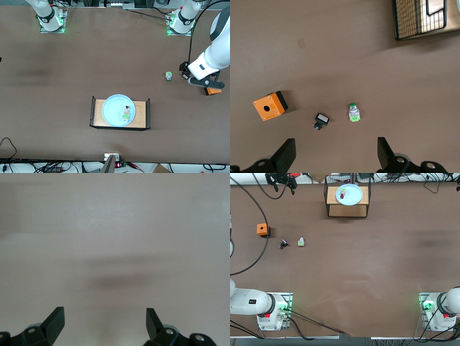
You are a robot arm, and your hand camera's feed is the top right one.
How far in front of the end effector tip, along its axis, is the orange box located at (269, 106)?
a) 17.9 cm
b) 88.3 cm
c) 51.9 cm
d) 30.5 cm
d
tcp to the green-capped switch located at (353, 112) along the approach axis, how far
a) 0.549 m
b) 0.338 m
b
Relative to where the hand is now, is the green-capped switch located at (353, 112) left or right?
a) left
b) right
b
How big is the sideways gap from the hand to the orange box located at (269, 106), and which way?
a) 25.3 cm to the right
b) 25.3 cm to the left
b
